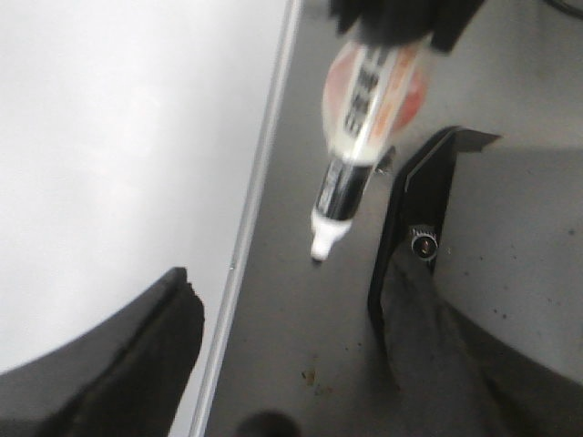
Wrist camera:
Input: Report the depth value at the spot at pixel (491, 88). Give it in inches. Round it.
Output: 41in
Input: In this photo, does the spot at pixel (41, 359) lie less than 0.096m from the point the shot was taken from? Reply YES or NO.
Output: YES
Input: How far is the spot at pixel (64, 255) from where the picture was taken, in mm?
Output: 279mm
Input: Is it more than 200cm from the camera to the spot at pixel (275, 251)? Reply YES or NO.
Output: NO
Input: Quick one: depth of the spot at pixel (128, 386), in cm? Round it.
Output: 8cm
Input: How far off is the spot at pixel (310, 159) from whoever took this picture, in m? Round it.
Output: 1.09m
